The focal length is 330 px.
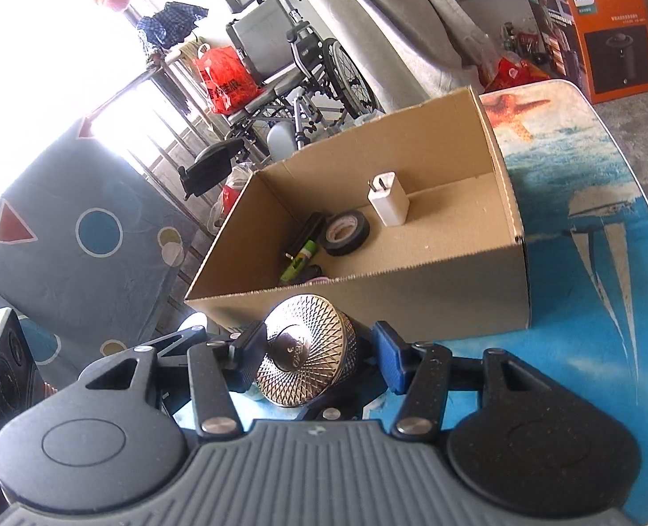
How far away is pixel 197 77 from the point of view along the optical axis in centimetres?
180.7

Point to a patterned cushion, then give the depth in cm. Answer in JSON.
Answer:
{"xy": [60, 238], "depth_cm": 102.9}

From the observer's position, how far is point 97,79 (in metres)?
1.366

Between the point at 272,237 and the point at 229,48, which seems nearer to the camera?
the point at 272,237

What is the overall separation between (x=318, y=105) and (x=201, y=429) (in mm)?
1493

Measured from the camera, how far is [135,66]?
1.494 metres

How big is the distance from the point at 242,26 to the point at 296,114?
3.089ft

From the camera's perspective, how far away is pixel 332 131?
1.318 m

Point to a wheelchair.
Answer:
(295, 65)

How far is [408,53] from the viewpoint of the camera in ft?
3.495

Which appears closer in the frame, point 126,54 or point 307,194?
point 307,194

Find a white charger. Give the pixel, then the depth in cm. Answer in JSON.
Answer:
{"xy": [389, 199], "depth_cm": 37.1}

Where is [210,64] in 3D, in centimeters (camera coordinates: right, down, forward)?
(-51.4, -90.1, 124.6)

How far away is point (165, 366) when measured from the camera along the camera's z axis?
8.5 centimetres

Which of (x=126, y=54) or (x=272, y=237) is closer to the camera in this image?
(x=272, y=237)

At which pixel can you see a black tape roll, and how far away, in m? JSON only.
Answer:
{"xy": [344, 233], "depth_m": 0.440}

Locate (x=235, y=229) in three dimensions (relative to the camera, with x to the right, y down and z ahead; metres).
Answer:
(-0.111, -0.042, 0.406)

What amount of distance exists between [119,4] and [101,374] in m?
1.789

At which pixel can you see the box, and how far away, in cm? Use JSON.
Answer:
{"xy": [445, 286], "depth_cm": 20.9}

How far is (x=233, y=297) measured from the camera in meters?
0.289

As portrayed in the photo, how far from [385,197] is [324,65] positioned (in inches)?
53.90

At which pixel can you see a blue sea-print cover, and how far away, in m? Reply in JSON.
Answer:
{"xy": [600, 229], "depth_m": 0.237}

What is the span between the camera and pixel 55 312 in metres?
0.959
